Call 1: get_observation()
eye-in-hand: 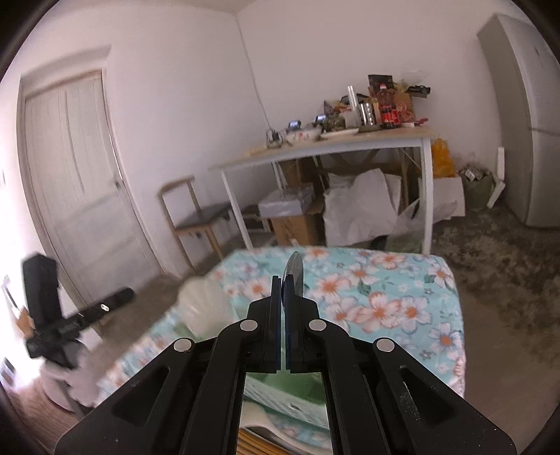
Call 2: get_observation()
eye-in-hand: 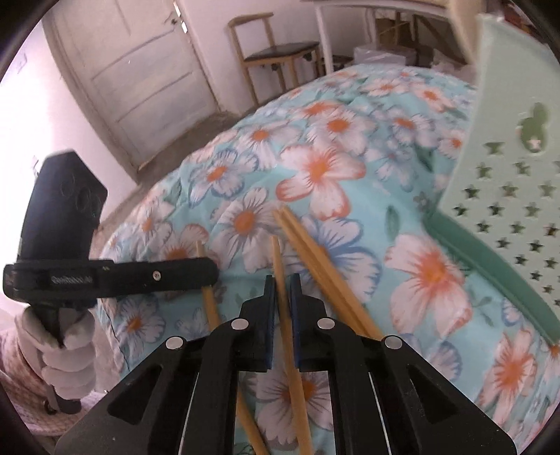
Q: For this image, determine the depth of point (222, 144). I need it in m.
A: 0.2m
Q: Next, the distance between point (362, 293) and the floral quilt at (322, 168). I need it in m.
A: 0.1m
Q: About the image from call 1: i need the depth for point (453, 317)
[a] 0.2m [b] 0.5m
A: a
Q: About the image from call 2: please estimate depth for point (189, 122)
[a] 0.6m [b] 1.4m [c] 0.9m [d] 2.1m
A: b
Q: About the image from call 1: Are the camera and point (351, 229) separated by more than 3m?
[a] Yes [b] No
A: b
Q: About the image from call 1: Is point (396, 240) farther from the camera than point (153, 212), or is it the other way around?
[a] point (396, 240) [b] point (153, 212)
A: b
